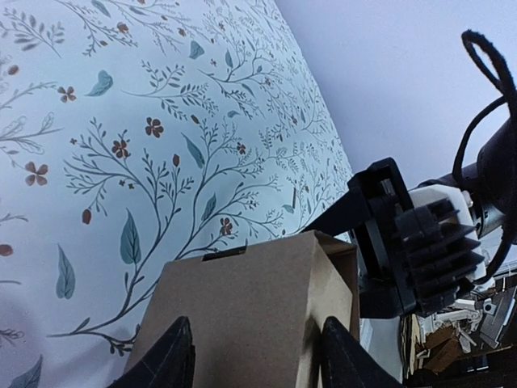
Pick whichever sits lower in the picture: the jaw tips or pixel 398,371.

In the picture, pixel 398,371 appears lower than the jaw tips.

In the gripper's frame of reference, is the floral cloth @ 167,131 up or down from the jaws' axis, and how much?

In the end effector's frame, the vertical correction needed to align with the floral cloth @ 167,131 is 4.4 cm up.

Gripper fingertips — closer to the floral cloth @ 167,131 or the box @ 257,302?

In the comparison of the floral cloth @ 167,131 and the box @ 257,302, the gripper's nearest is the box.

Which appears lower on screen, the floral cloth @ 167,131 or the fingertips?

The fingertips are lower in the photo.

